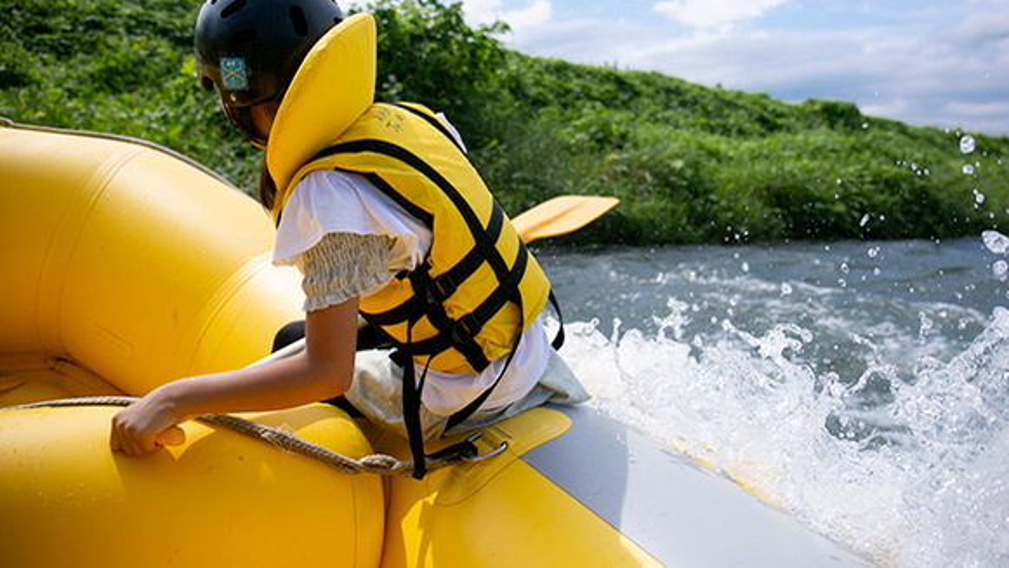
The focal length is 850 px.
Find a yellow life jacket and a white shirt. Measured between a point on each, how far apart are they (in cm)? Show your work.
Yellow life jacket: pixel (431, 190), depth: about 125.5 cm
White shirt: pixel (407, 250), depth: about 122.8 cm
Difference across the image: about 9.3 cm
Depth difference = 125.5 - 122.8 = 2.7 cm
Distance = sqrt(difference across the image^2 + depth difference^2) = sqrt(9.3^2 + 2.7^2) = 9.7 cm
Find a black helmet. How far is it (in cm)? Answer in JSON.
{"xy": [259, 39], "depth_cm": 132.8}
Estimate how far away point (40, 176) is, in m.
1.878
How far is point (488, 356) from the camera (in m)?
1.352
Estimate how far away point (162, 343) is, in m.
1.753
